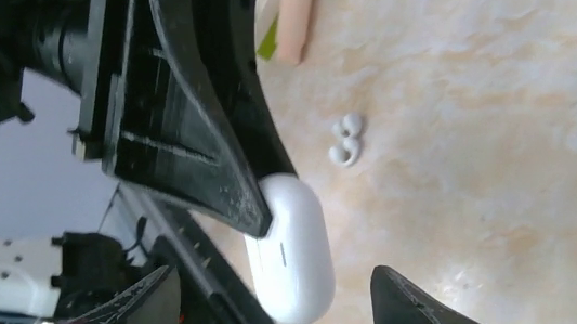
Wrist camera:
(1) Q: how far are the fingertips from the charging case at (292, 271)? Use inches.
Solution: 2.0 inches
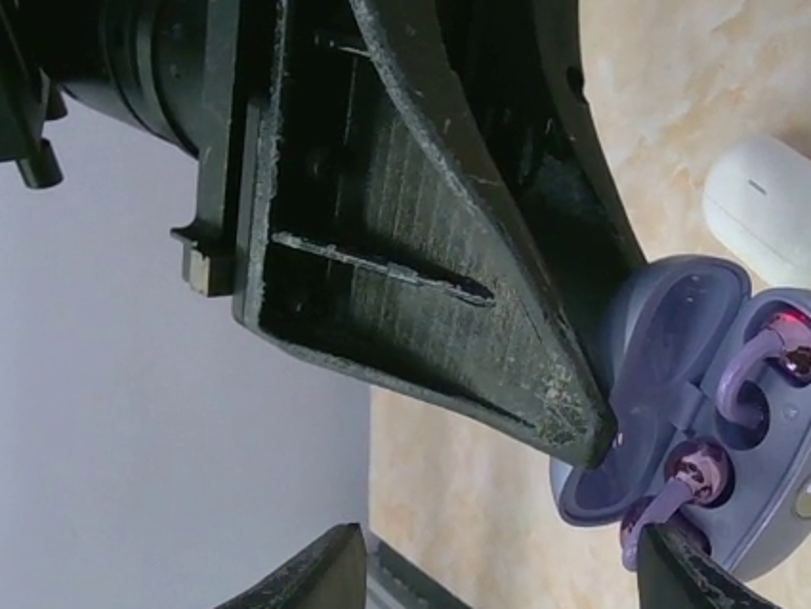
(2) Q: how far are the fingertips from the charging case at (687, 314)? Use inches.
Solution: 2.2 inches
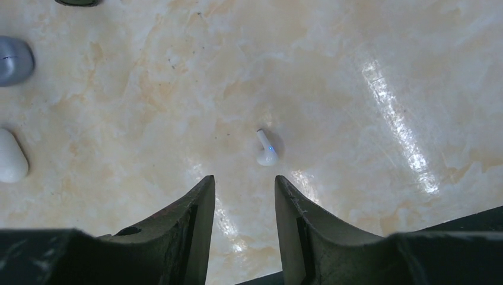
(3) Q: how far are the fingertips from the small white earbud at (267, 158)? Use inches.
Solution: 3.3 inches
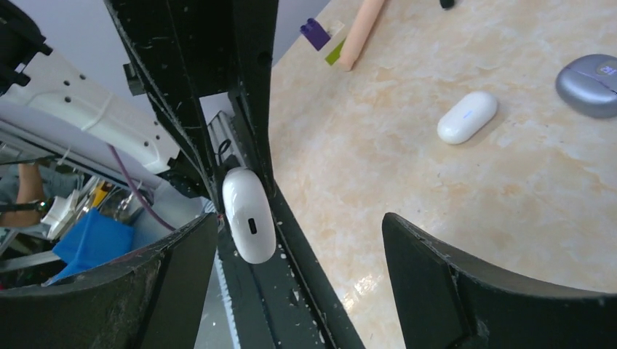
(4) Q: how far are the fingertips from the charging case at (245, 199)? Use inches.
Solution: 1.2 inches
